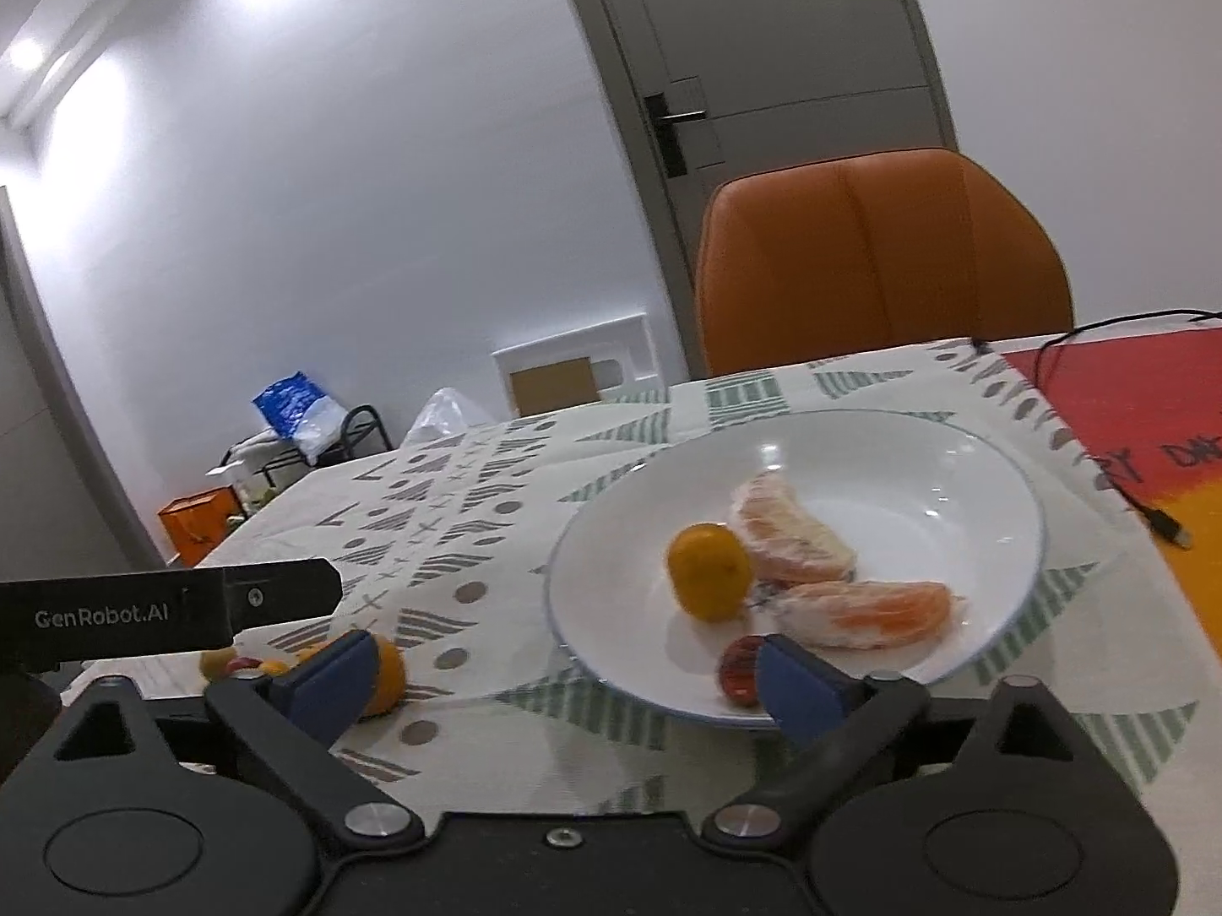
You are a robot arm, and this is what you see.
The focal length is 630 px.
Q1. With the white plate at x=928, y=503 as the reference, is the orange fruit at x=708, y=560 to its left or right in the image?
A1. left

Q2. Please say whether the orange fruit at x=708, y=560 is too wide for gripper fingers that open to 0.05 m.
A2. No.

